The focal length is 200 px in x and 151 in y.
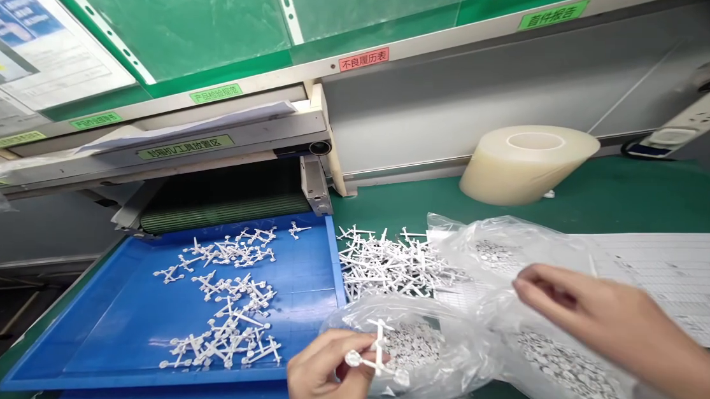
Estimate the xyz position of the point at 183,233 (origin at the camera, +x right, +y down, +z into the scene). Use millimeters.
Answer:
(-505, 133, 511)

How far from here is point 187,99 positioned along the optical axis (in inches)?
12.22

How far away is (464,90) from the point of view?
0.54 meters

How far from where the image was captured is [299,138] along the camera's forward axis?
0.835 feet

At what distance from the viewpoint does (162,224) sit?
1.273ft

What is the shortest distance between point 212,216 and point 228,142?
25.9 centimetres

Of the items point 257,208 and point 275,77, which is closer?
point 275,77

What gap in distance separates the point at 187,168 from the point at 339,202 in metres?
0.38

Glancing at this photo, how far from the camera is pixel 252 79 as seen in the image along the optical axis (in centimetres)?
30.6

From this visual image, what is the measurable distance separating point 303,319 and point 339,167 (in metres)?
0.44

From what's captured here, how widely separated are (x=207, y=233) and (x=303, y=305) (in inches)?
15.71

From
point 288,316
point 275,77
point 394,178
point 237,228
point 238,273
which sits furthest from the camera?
point 394,178

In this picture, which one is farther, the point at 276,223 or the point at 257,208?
the point at 276,223

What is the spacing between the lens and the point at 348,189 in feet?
2.04

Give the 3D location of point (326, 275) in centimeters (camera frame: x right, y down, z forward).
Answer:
(-6.0, 21.4, 40.8)

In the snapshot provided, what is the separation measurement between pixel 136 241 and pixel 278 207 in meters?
0.47

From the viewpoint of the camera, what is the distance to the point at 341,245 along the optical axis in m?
0.46

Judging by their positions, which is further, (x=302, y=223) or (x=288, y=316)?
(x=302, y=223)

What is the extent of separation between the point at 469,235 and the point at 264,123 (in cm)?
37.5

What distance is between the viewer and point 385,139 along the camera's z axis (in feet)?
1.74

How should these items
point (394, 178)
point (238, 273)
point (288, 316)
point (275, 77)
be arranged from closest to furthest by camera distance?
point (275, 77), point (288, 316), point (238, 273), point (394, 178)

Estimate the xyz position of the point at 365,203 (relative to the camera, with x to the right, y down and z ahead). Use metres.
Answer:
(0.027, 0.017, 0.581)

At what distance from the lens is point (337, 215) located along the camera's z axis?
0.54 metres
